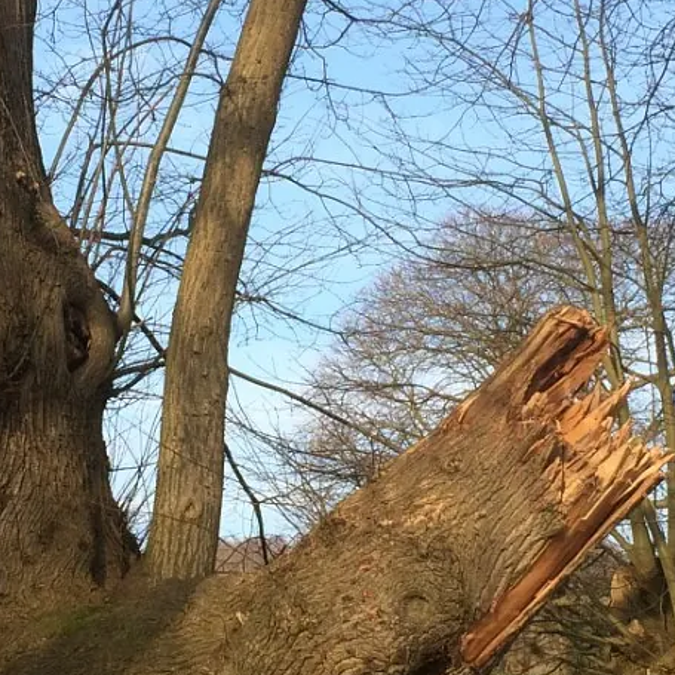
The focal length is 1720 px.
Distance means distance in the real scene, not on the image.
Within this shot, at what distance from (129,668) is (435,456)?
1150 millimetres

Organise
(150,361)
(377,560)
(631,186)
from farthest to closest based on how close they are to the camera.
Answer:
(631,186), (150,361), (377,560)

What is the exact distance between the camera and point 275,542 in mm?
8495

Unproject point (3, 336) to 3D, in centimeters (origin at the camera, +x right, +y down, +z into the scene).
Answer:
(-118, -1, 602)

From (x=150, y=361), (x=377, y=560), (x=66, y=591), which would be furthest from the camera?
(x=150, y=361)

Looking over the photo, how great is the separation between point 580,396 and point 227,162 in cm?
217

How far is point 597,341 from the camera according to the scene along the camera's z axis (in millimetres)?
4917

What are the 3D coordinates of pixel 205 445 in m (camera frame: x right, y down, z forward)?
(-0.49, 0.40, 6.33)

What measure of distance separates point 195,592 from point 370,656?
37.7 inches

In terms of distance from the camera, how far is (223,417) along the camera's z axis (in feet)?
21.1

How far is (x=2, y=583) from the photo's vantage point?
5.97 meters

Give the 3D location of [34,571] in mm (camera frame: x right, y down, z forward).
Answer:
(-1069, 828, 6037)

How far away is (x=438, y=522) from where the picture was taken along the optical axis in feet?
16.0

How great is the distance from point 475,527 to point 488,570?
0.13m

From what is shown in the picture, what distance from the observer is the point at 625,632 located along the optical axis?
12.1 m

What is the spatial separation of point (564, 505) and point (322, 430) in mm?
7327

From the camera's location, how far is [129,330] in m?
7.11

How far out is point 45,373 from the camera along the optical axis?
246 inches

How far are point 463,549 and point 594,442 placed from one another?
1.61ft

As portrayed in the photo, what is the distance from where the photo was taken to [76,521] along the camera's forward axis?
6229 mm

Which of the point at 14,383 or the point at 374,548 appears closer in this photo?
the point at 374,548

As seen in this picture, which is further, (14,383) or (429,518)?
(14,383)
